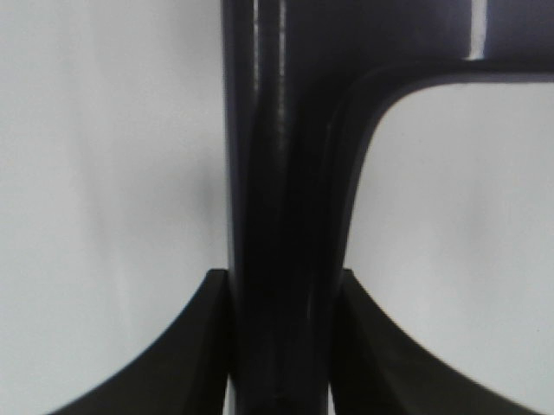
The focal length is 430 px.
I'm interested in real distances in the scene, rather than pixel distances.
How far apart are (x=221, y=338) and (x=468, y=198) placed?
6.19 inches

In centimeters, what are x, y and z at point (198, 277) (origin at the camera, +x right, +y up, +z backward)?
(-3.7, -4.3, -20.8)

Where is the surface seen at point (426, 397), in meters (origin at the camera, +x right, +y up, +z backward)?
(0.022, -0.031, -0.063)

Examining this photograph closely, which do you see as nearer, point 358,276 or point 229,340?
point 229,340

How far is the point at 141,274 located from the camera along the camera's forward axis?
20.5cm

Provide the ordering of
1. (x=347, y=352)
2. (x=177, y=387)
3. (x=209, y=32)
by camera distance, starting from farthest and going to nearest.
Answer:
1. (x=209, y=32)
2. (x=347, y=352)
3. (x=177, y=387)

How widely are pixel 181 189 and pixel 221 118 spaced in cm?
3.8

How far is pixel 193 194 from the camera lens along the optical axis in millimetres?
197

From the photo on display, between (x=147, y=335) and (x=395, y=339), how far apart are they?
164 mm

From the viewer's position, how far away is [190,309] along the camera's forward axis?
0.308ft

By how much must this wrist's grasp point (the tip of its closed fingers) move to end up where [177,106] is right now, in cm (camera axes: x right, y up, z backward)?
(-4.3, 6.8, -6.6)

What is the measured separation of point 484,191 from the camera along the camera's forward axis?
0.21 m

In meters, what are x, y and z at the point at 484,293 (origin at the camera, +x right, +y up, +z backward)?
(0.108, -0.054, -0.222)

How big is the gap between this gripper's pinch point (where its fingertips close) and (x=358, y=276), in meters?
0.10

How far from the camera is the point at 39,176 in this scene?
7.52 inches

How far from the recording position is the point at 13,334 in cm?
20.9

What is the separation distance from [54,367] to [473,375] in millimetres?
219

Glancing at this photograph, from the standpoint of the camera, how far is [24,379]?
21.5cm

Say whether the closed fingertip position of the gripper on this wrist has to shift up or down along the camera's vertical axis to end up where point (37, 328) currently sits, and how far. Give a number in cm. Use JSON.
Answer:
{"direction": "down", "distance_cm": 3.6}

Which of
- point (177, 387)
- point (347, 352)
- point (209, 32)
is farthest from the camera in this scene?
point (209, 32)

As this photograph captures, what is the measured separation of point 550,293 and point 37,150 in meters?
0.26

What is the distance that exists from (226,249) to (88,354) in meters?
0.09

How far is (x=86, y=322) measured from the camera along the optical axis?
0.689ft

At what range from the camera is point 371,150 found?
0.651 feet

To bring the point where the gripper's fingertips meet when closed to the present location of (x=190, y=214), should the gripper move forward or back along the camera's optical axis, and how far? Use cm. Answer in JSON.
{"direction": "forward", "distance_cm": 7.9}

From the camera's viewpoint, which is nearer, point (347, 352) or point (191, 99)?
point (347, 352)

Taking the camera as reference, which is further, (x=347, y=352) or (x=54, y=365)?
(x=54, y=365)
